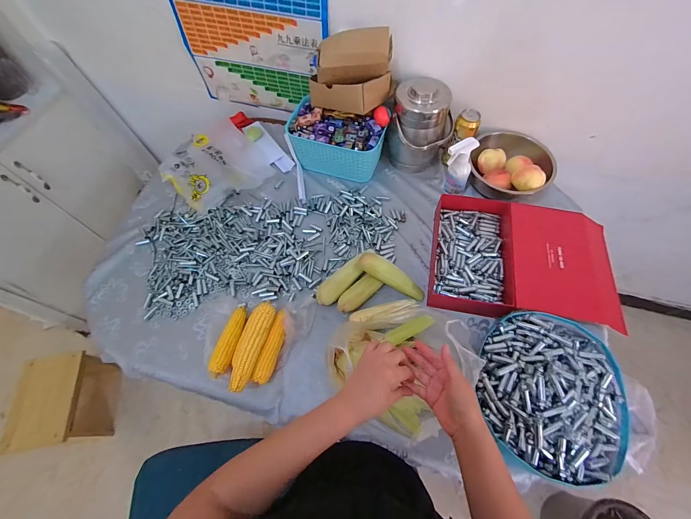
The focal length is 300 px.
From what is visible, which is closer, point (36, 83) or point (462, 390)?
point (462, 390)

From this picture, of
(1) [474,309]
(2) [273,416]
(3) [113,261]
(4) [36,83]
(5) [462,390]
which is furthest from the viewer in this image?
(4) [36,83]

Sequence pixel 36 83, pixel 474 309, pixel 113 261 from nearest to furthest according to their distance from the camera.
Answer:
pixel 474 309
pixel 113 261
pixel 36 83

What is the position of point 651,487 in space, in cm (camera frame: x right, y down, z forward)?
(122.2, 91.1, 121.0)

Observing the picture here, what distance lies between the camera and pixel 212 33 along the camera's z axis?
0.898 meters

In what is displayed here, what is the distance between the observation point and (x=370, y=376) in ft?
1.447

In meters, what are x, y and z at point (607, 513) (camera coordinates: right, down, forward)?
(0.846, 0.819, 0.979)

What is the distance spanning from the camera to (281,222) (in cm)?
87.6

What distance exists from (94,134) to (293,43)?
1064mm

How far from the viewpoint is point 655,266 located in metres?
1.322

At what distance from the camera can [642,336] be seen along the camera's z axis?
1.495 meters

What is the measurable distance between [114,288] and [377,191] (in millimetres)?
770

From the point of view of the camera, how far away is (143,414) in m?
1.306

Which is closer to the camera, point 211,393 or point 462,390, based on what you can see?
point 462,390

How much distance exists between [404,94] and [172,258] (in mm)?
758

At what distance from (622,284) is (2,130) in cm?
258.7

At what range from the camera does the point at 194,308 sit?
0.762m

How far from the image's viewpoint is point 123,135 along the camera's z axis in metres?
1.419

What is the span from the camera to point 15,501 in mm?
1157

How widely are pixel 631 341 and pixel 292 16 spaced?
2.020 metres

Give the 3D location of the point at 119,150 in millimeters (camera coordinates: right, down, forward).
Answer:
(-1071, -515, 1433)

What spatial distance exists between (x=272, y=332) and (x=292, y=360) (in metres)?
0.080

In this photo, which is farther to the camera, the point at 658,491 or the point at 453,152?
the point at 658,491
